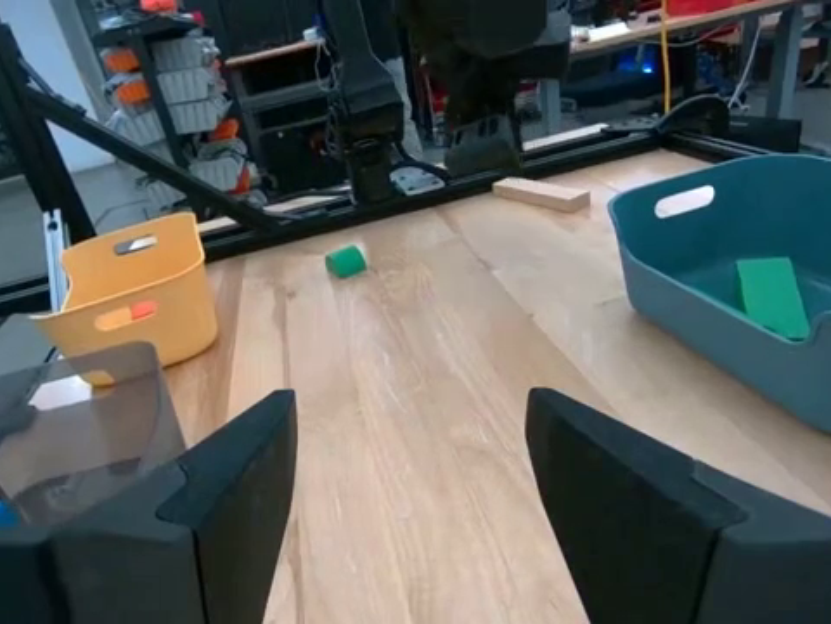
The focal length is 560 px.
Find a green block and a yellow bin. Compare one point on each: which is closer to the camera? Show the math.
Green block: pixel (774, 309), depth ≈ 33.8 cm
Yellow bin: pixel (139, 300), depth ≈ 43.0 cm
Compare the depths: 33.8 < 43.0
Closer to the camera: green block
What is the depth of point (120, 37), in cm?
226.2
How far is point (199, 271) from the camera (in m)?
0.45
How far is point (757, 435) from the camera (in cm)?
27.6
